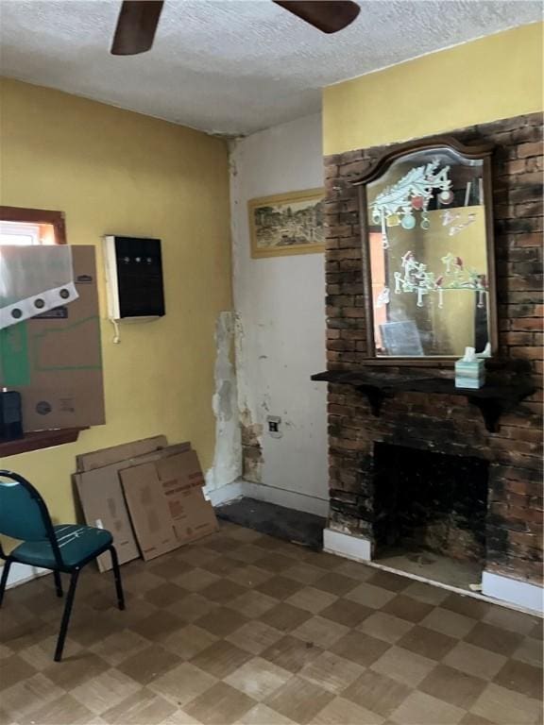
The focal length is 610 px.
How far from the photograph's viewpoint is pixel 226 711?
2129 mm

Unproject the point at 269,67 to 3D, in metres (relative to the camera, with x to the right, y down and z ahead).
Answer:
(-0.01, -1.38, 2.84)

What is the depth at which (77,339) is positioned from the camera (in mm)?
3184

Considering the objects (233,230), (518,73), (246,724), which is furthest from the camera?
(233,230)

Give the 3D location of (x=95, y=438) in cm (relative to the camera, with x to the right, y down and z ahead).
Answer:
(-97, 42, 337)

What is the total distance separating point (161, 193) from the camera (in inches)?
143

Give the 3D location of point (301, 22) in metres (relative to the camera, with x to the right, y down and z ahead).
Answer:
(0.12, -1.32, 2.37)

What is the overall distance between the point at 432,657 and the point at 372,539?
2.70 feet

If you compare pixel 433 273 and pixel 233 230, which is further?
pixel 233 230

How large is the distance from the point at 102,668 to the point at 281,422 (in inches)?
76.6

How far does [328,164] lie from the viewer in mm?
3131

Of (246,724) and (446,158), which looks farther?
(446,158)

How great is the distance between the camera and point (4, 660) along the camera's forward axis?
96.0 inches

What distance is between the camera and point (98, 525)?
10.7ft

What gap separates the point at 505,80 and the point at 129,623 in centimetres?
282

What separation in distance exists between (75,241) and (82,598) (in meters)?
1.80

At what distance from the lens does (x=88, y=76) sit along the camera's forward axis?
9.59ft

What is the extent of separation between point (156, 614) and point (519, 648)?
5.07 feet

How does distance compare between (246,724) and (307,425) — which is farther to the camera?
(307,425)

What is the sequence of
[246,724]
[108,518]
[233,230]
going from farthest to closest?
[233,230], [108,518], [246,724]

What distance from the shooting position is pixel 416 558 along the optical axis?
317 cm

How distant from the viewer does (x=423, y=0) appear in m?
2.23

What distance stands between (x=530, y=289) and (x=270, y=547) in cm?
194
